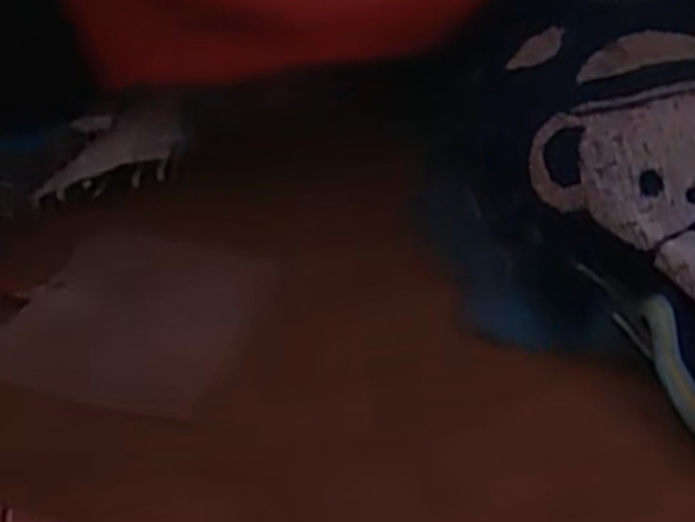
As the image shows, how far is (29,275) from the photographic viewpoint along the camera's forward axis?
27.35 inches

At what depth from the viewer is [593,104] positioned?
1.991ft

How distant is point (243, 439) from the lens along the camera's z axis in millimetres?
584

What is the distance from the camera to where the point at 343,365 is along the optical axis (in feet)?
2.021

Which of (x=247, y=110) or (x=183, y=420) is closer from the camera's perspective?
(x=183, y=420)

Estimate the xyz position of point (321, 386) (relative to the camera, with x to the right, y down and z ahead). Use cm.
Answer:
(-1.4, 6.9, 60.4)

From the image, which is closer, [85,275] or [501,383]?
[501,383]

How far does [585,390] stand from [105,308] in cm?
29.7

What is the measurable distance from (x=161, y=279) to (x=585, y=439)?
11.43 inches

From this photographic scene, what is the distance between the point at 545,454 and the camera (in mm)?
540

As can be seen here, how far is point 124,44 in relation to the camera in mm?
705

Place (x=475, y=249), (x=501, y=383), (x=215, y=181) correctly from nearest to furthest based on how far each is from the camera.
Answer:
(x=501, y=383)
(x=475, y=249)
(x=215, y=181)

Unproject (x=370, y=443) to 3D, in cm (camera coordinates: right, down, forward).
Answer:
(1.3, 9.5, 56.9)

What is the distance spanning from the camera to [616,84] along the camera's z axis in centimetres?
61.4

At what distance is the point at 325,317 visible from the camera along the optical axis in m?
0.644

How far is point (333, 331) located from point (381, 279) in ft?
0.146

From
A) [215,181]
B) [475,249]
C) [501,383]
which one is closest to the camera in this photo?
[501,383]

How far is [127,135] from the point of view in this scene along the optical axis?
2.515 feet

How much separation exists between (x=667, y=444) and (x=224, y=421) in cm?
23.4

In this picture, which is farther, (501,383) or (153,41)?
(153,41)

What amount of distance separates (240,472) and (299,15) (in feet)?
0.884

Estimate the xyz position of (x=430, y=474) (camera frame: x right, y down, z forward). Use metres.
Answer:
(0.042, 0.107, 0.547)

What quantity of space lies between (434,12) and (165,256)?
9.17 inches
